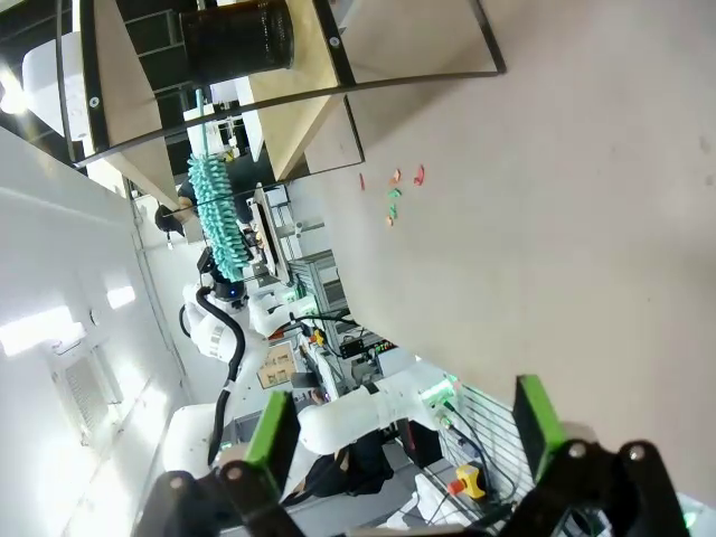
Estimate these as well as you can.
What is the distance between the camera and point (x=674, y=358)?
22.9 cm
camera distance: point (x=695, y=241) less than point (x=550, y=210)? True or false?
true
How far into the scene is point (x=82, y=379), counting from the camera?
274.5 cm
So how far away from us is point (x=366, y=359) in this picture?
277.1 cm
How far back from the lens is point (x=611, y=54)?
20.6 cm
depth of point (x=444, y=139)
44.8 cm
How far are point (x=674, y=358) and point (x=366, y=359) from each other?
259.2 cm
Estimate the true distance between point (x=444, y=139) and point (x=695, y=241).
31.0 cm
